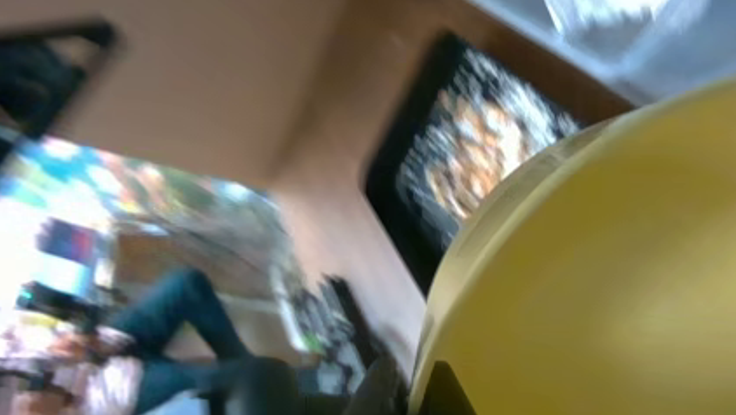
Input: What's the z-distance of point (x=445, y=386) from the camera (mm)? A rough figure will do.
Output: 82 mm
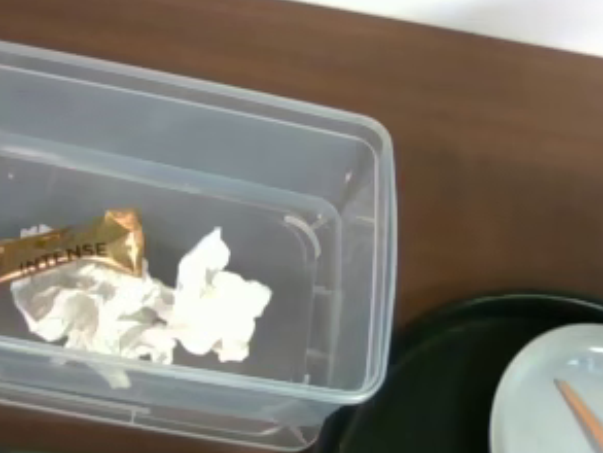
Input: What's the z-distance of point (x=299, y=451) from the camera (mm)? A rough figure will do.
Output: 408 mm
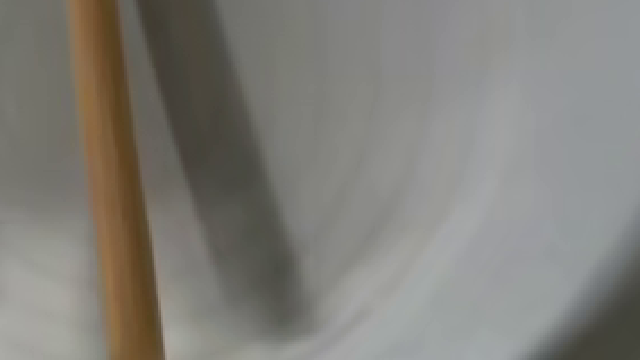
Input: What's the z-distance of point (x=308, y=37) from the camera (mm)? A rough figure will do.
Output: 105 mm
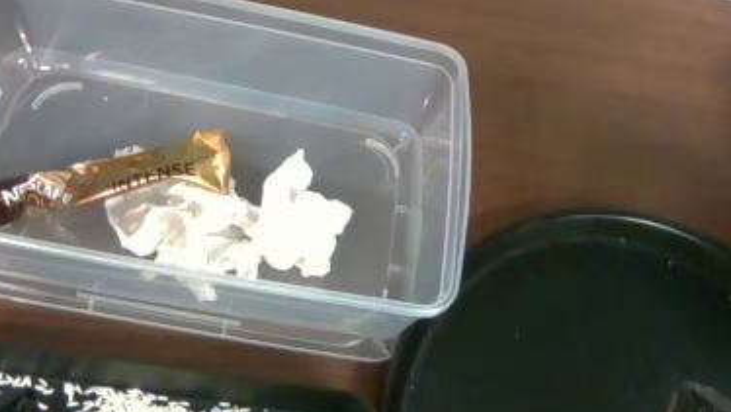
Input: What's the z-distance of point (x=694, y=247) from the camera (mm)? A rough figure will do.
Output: 485 mm
